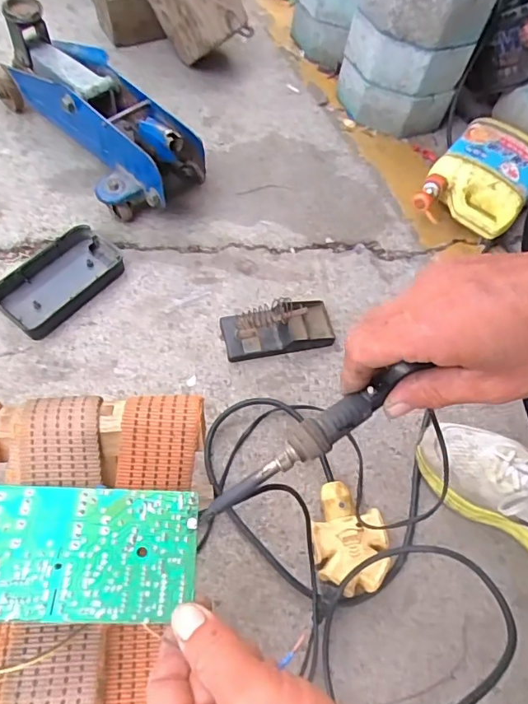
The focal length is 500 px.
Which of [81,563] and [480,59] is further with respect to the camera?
[480,59]

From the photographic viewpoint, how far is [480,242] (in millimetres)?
787

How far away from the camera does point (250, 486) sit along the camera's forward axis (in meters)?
0.279

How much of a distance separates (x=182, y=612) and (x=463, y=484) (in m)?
0.424

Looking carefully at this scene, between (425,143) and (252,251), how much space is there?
403 millimetres

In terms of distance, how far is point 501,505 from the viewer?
533 millimetres

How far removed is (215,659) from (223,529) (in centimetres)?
35.4

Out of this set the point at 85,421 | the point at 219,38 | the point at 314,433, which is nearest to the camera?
the point at 314,433

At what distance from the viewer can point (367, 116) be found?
0.878 metres

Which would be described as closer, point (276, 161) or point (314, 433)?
point (314, 433)

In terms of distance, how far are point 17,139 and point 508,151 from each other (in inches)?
30.56

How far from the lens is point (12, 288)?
655 millimetres

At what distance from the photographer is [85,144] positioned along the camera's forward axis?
29.53 inches

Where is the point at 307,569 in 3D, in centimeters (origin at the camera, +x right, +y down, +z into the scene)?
(4.8, 23.9, 54.3)

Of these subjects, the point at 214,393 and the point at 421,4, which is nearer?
the point at 214,393

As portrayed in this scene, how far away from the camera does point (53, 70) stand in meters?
0.719

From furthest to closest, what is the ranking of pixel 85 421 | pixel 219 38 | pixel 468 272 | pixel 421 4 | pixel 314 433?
pixel 219 38 → pixel 421 4 → pixel 85 421 → pixel 314 433 → pixel 468 272

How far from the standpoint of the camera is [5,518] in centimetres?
26.1

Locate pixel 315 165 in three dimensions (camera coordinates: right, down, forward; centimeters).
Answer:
(8.6, -30.9, 83.7)

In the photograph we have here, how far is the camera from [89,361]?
0.638 metres

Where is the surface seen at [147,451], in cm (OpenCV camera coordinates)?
(-7.4, 6.3, 31.3)

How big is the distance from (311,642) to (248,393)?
11.24 inches

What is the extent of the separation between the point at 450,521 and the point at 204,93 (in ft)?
2.578
